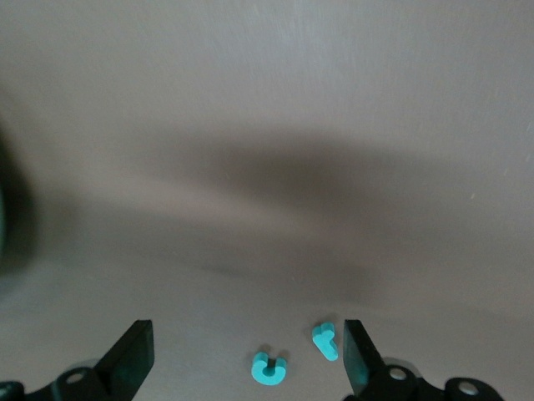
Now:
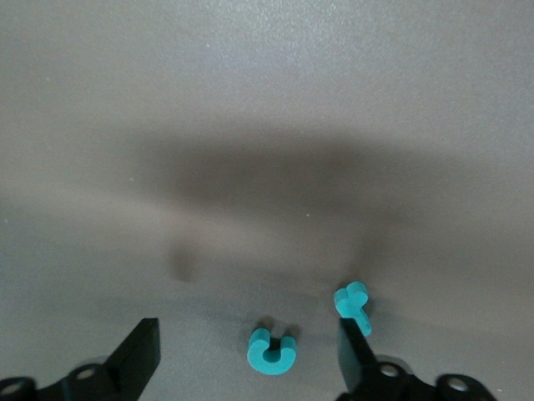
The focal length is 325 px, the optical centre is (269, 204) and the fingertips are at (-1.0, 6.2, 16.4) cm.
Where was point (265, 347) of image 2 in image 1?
[264, 365]
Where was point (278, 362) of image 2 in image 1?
[273, 376]
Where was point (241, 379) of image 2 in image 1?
[247, 387]
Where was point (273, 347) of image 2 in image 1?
[269, 365]
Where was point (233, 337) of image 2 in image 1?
[241, 357]
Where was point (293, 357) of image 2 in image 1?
[284, 373]
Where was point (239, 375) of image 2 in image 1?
[246, 384]
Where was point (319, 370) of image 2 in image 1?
[303, 382]
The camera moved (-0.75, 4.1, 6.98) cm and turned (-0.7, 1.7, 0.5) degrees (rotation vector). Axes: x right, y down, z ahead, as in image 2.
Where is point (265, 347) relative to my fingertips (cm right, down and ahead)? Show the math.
Same point in image 1: (264, 365)
Lens distortion: small, but the parallax is too slight for a reliable depth
Depth ≈ 16.5 cm
Right of the camera = (x − centre x) × depth / focal length = (265 − 269) × 16.5 / 325 = -0.2 cm
Down from the camera = (y − centre y) × depth / focal length = (347 − 204) × 16.5 / 325 = 7.3 cm
From the fingertips = (right, down, depth) − fingertips = (-0.2, 7.3, 16.5) − (-1.0, 6.2, 16.4) = (0.8, 1.1, 0.1) cm
Would the fingertips close on that exact spot? maybe
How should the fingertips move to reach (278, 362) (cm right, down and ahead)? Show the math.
Same point in image 1: (273, 376)
Lens distortion: small
Corrected for the turn = (273, 376) rotated by (0.7, -1.7, -0.5) degrees = (265, 371)
Shift in x = 265 − 278 = -13 px
Pixels from centre = 265 − 269 = -4 px
Depth = (focal length × move right − pixels from centre × move ahead) / shift = (325 × (-0.75) − (-4) × 6.98) / (-13) = (-243.75 − (-27.92)) / (-13) = -215.83 / (-13) = 16.6 cm
Right of the camera = (x − centre x) × depth / focal length = (278 − 269) × 16.6 / 325 = 0.5 cm
Down from the camera = (y − centre y) × depth / focal length = (362 − 204) × 16.6 / 325 = 8.1 cm
From the fingertips = (right, down, depth) − fingertips = (0.5, 8.1, 16.6) − (-1.0, 6.2, 16.4) = (1.5, 1.9, 0.2) cm
Would the fingertips close on that exact spot? no
